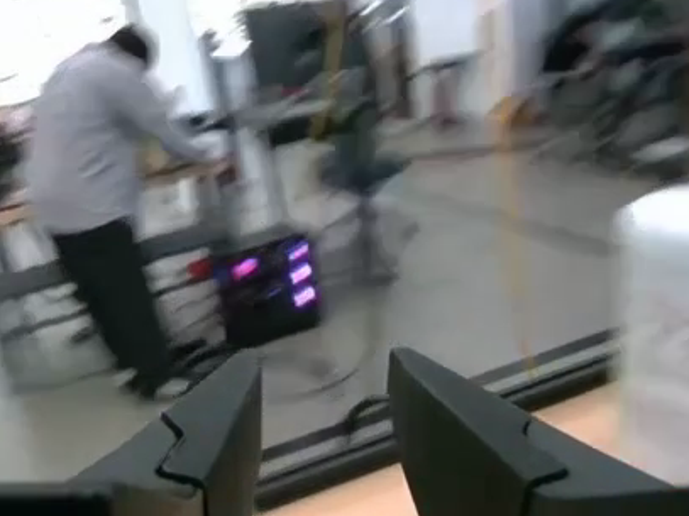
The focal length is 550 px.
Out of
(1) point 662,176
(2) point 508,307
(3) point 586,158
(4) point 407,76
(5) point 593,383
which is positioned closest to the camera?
(5) point 593,383

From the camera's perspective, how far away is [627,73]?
4408mm

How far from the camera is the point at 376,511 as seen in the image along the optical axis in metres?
0.413

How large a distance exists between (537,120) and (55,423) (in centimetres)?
503.5

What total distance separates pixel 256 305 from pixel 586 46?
11.982ft

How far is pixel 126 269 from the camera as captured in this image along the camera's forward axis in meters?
2.029

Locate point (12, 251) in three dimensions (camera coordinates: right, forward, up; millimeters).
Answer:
(-1730, 2656, 37)

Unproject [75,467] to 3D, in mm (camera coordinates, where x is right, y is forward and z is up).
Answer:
(-942, 1793, -737)

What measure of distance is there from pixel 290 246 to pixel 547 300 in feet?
3.986

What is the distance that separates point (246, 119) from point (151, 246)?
806 mm

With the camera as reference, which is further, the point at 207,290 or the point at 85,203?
the point at 207,290

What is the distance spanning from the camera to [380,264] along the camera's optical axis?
3.208m

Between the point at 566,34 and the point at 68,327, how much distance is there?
4.445 metres

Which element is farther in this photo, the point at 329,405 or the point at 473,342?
the point at 473,342

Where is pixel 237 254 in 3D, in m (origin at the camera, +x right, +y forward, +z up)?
(-0.486, 2.439, 0.015)

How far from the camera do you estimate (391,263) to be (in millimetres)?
3222

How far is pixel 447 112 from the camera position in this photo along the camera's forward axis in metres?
6.221

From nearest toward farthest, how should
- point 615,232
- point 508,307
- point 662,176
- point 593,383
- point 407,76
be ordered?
1. point 593,383
2. point 508,307
3. point 615,232
4. point 662,176
5. point 407,76

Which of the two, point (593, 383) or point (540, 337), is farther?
point (540, 337)

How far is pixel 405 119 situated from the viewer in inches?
244.79

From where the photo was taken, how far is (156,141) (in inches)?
79.03

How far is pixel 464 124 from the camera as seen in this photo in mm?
6451

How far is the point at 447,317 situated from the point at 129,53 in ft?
5.782
